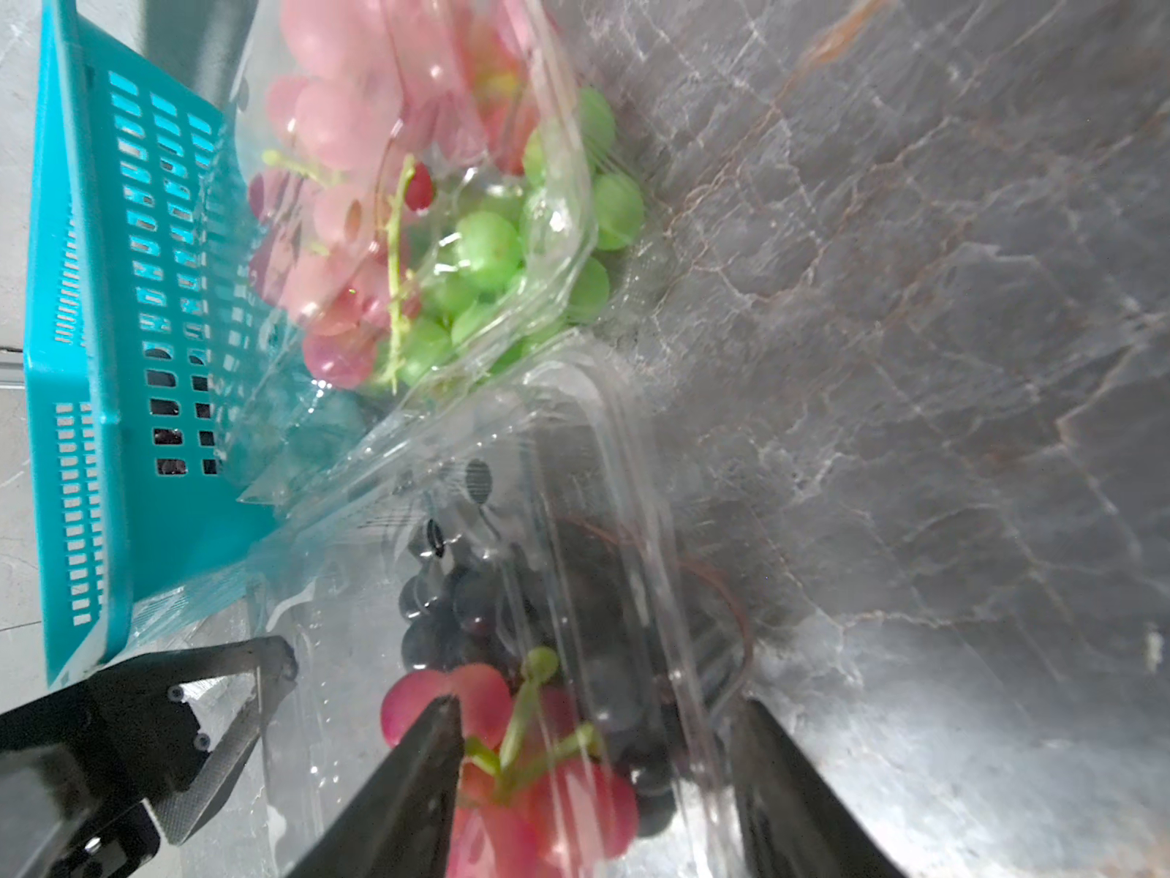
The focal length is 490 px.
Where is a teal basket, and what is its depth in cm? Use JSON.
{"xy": [143, 519], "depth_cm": 16.2}
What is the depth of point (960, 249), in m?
0.10
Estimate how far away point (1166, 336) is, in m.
0.09
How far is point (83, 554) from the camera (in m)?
0.38
